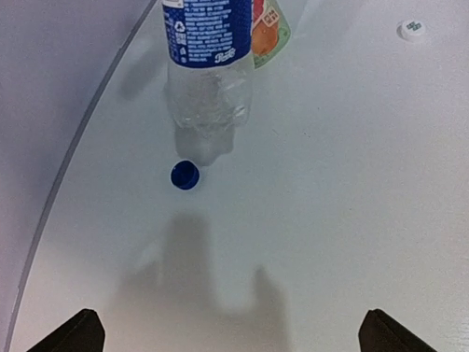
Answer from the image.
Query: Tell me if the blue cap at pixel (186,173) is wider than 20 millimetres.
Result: Yes.
